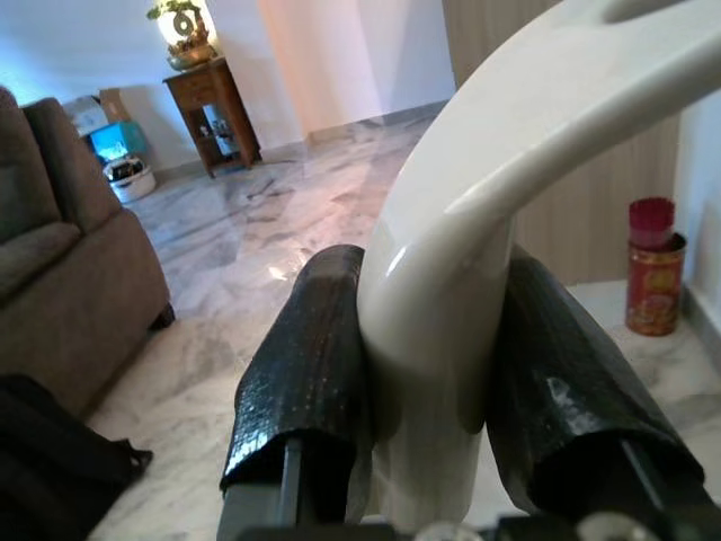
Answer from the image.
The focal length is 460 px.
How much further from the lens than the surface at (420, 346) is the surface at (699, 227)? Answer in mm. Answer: 884 mm.
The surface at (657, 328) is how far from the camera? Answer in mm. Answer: 1028 mm.
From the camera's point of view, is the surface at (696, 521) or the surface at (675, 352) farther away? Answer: The surface at (675, 352).
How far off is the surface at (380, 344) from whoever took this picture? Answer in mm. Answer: 66 mm.
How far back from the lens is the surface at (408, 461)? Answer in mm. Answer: 78 mm.
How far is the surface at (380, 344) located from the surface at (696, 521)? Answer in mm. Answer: 75 mm.
